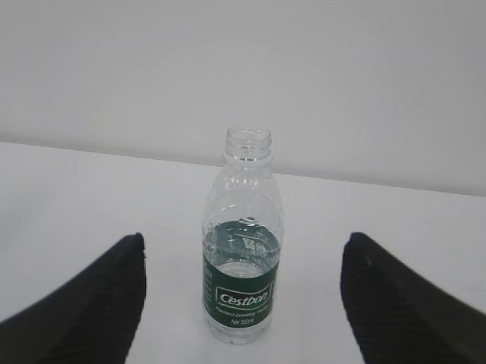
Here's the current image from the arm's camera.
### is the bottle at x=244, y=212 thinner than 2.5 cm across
No

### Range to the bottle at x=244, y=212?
24.4 cm

